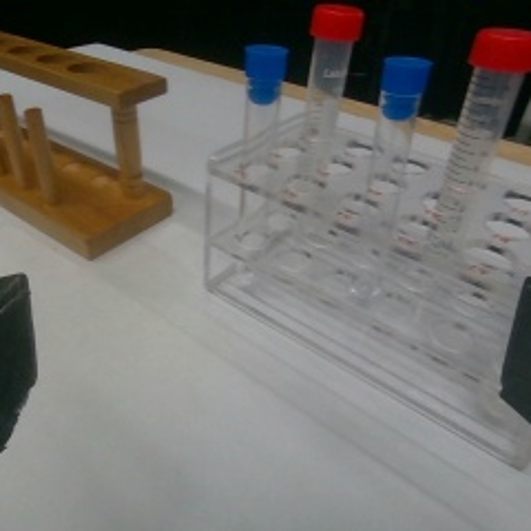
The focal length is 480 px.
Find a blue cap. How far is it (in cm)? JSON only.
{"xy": [266, 56], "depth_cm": 17.8}
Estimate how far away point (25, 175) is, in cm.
29.3
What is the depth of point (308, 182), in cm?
19.7
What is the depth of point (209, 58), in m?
1.610
